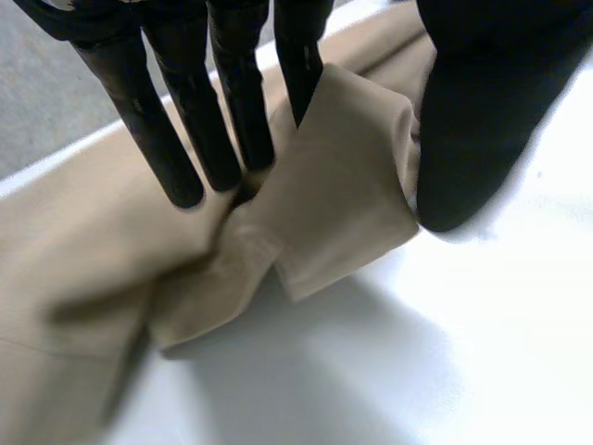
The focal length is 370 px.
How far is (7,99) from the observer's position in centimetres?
57.0

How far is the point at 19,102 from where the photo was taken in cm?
57.9

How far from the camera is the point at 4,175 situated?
595 millimetres

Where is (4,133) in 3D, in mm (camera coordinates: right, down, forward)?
(-471, -149, 580)

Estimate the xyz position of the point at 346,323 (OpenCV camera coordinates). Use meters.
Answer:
(0.024, 0.047, 0.175)

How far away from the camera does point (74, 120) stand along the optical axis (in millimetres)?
632

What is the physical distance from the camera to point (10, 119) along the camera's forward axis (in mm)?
579

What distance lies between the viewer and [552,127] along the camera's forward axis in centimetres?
23.6

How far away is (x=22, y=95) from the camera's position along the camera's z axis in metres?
0.58

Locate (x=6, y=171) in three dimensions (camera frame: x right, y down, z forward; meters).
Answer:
(-0.481, -0.089, 0.597)

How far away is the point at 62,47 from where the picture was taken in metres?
0.59

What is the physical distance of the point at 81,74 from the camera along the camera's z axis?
2.020 ft
